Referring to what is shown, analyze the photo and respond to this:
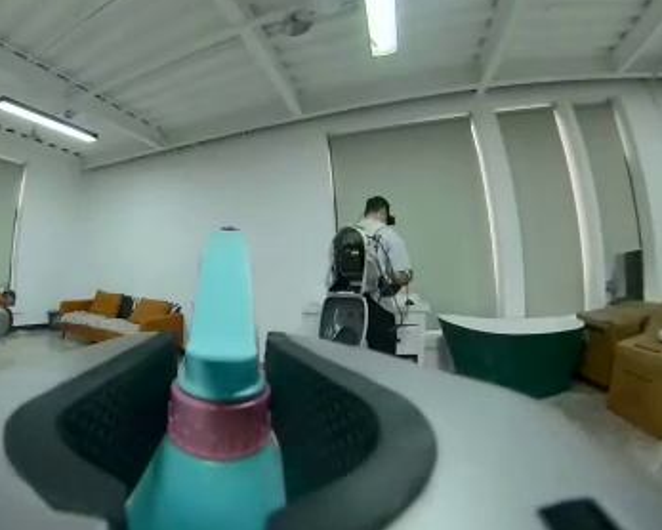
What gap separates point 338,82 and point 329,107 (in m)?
0.27

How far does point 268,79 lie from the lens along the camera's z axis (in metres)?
2.37

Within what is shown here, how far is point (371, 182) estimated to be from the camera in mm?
3035

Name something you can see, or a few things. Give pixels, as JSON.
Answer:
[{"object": "spray bottle", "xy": [208, 477]}]

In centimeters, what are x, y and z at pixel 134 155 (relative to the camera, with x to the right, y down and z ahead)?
(-271.9, -150.1, 320.0)

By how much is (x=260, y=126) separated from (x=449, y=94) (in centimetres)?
210.4

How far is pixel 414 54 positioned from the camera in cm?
226.3

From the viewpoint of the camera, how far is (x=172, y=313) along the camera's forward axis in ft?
10.21

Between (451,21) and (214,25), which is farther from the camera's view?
(451,21)

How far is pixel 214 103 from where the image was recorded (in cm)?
265.6

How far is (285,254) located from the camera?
309.7 centimetres

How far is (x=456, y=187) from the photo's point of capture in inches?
115.54

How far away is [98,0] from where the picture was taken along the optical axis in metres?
0.94

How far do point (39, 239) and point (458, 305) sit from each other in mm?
5479

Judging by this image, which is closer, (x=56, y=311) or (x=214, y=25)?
(x=214, y=25)

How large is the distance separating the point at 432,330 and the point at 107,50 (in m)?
3.90

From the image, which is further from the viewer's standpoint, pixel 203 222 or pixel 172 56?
pixel 203 222

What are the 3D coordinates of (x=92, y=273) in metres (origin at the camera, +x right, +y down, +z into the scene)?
(-3.517, 0.311, 3.416)
